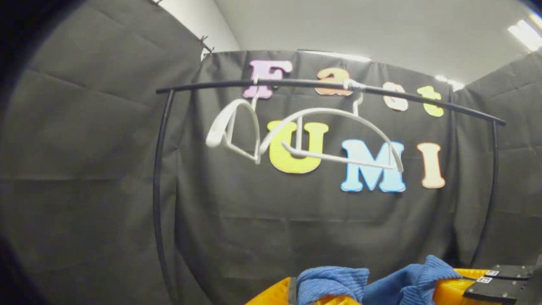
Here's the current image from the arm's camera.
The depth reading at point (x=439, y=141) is 0.829 m.
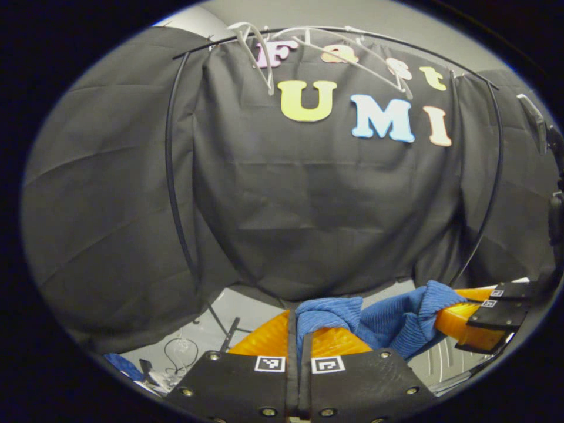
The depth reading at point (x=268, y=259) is 1.036 m.
